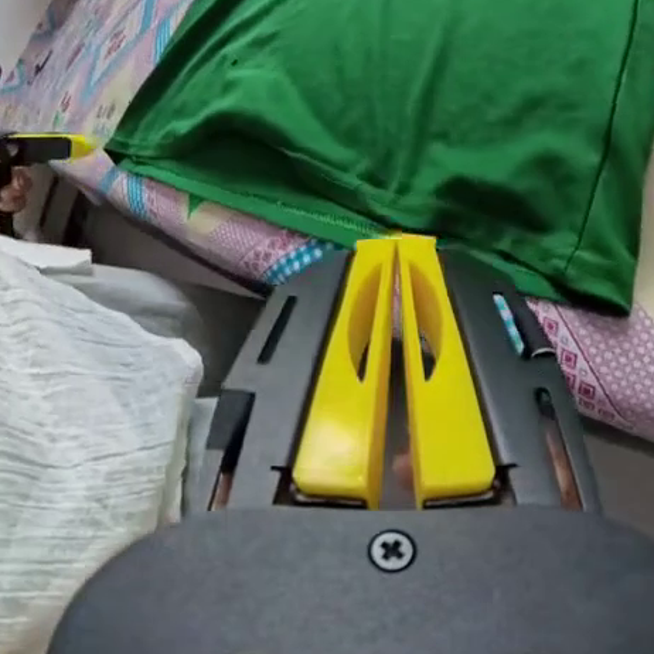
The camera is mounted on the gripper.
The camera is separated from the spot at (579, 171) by 0.188 meters.
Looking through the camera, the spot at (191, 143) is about 0.412 meters away.
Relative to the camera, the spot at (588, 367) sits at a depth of 0.190 meters.
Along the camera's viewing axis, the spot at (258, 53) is 0.374 meters out.
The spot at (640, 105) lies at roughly 0.162 meters from the camera.
